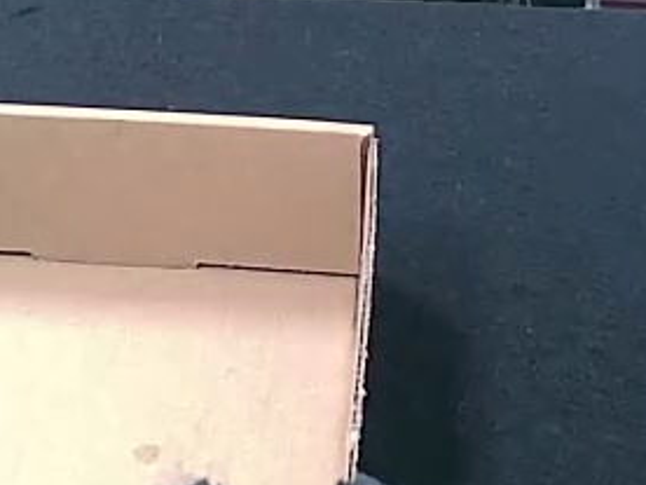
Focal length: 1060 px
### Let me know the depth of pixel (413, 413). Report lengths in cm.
approximately 27.9 cm

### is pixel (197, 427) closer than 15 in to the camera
yes

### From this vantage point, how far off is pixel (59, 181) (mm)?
approximately 315 mm

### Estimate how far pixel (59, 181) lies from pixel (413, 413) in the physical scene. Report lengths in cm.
approximately 12.5 cm

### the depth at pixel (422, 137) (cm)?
approximately 36.7 cm

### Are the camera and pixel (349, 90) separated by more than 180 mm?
yes

